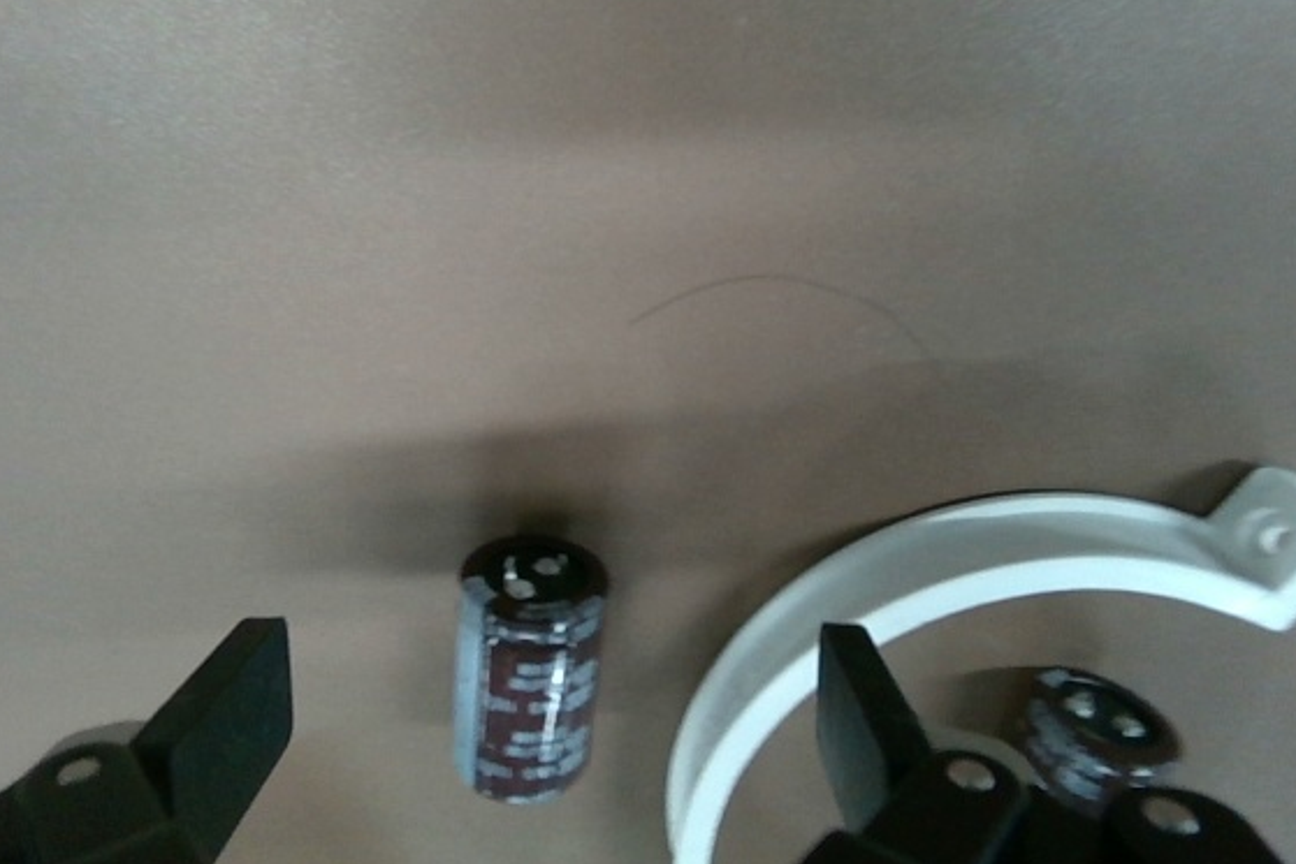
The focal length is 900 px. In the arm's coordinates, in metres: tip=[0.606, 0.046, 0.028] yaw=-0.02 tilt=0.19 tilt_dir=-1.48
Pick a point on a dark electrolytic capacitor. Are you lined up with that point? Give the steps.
Dark electrolytic capacitor: pixel (534, 589)
Going straight down, the gripper lands at: (555, 647)
Gap right in the image ≈ -0.004 m
Gap up in the image ≈ 0.008 m
Image right, in the arm's axes = (cos(yaw), sin(yaw)) = (cos(-0.02), sin(-0.02)) = (1.000, -0.020)
Image up, in the arm's axes = (-sin(yaw), cos(yaw)) = (0.020, 1.000)
Move = gap right × image right + gap up × image up = -0.004 × (1.000, -0.020) + 0.008 × (0.020, 1.000) = (-0.004, 0.008) m
New position = tip + move = (0.606, 0.046) + (-0.004, 0.008) = (0.602, 0.054) m
Distance to move = √((-0.004)² + 0.008²) = 0.009 m
Lined up (within 0.02 m)? 0.009 < 0.02, so yes
